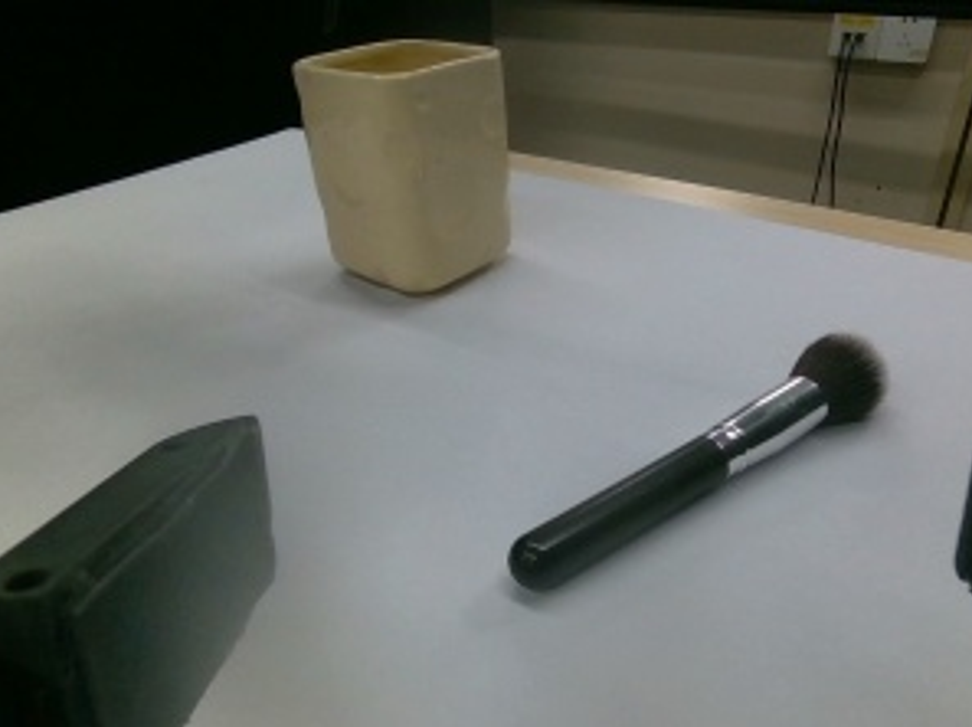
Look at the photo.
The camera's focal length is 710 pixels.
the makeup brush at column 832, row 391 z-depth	26 centimetres
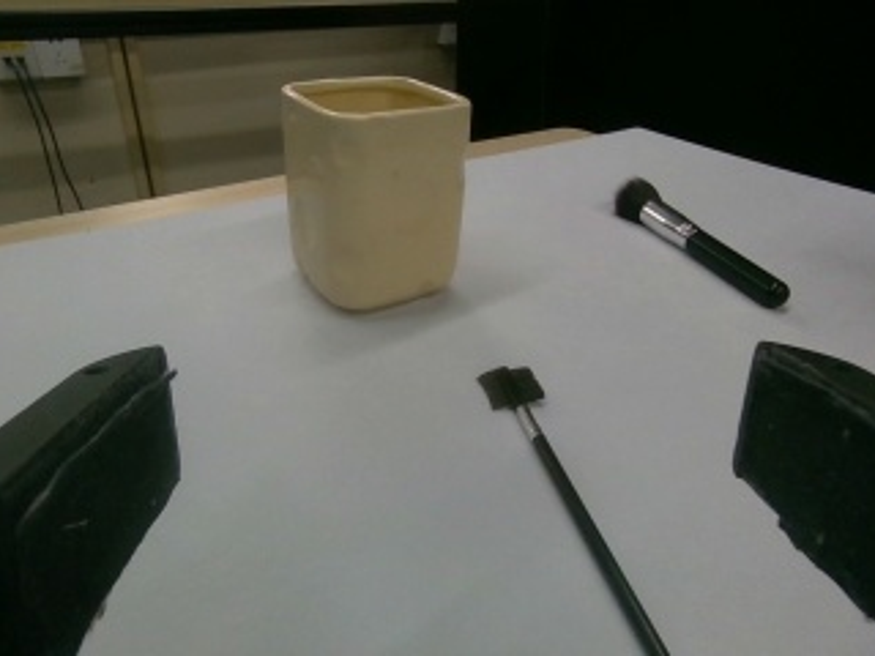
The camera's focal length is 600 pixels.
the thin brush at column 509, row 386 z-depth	28 centimetres
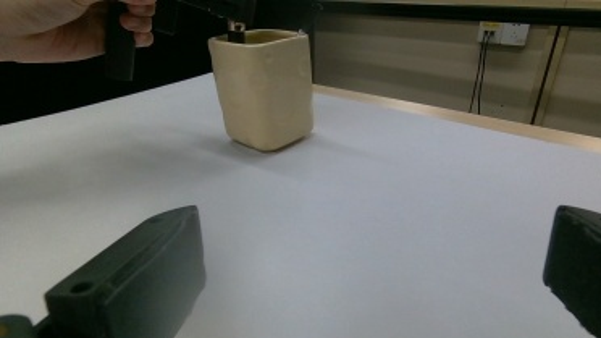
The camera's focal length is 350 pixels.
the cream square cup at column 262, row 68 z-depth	32 centimetres
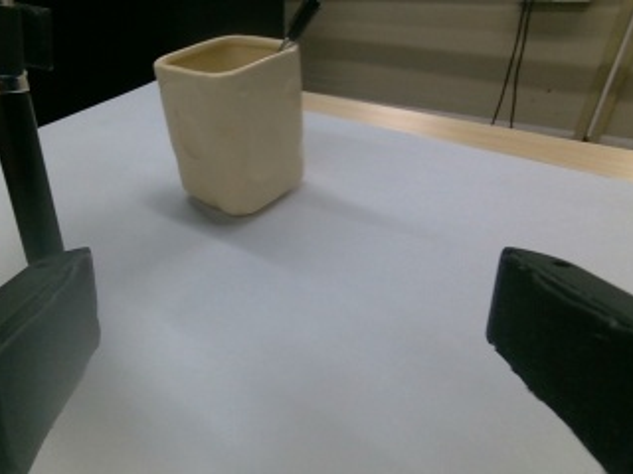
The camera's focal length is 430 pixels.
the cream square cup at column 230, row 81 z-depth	26 centimetres
